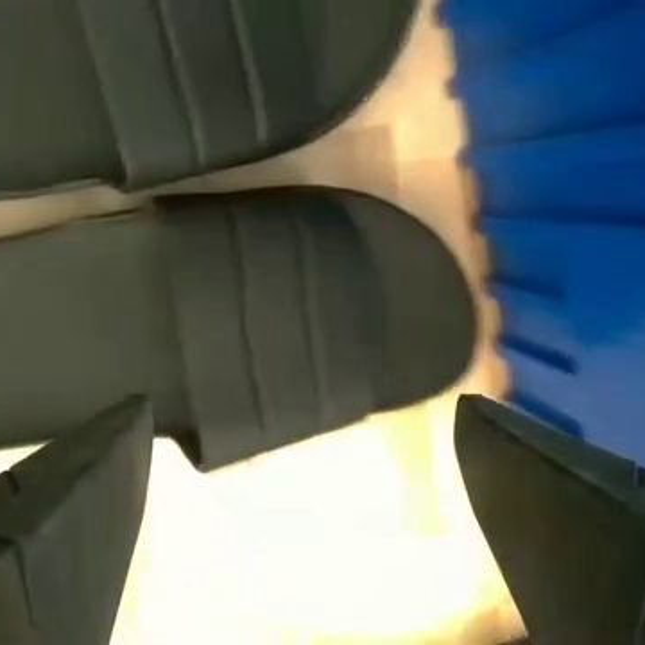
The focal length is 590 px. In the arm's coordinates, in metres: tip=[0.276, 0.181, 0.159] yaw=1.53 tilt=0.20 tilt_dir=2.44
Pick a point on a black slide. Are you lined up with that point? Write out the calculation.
Black slide: pixel (264, 307)
Spot straight below the gripper: (252, 303)
Offset right in the image ≈ 0.005 m
Offset up in the image ≈ -0.002 m
Image right, in the arm's axes = (cos(yaw), sin(yaw)) = (cos(1.53), sin(1.53)) = (0.041, 0.999)
Image up, in the arm's axes = (-sin(yaw), cos(yaw)) = (-0.999, 0.041)
Move = offset right * image right + offset up * image up = 0.005 * (0.041, 0.999) + (-0.002) * (-0.999, 0.041) = (0.002, 0.005) m
Target = tip + move = (0.276, 0.181) + (0.002, 0.005) = (0.278, 0.186) m
Distance to move = sqrt(0.002^2 + 0.005^2) = 0.005 m
Lined up (within 0.02 m)? 0.005 < 0.02, so yes
